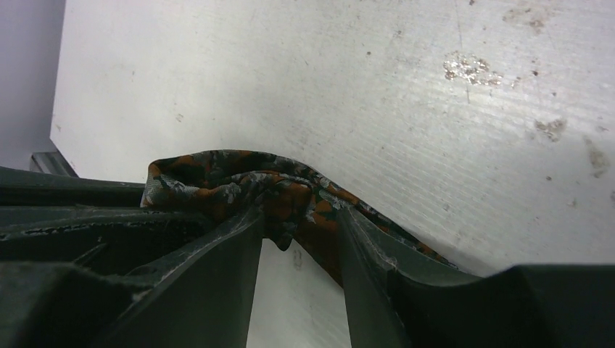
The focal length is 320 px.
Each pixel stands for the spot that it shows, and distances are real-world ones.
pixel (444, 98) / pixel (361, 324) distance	9.2cm
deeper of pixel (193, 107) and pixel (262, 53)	Pixel (193, 107)
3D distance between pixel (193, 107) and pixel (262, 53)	7.4cm
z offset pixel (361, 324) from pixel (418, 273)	2.5cm
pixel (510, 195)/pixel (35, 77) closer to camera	Pixel (510, 195)
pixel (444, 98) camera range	12.7cm
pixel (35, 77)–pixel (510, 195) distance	55.5cm
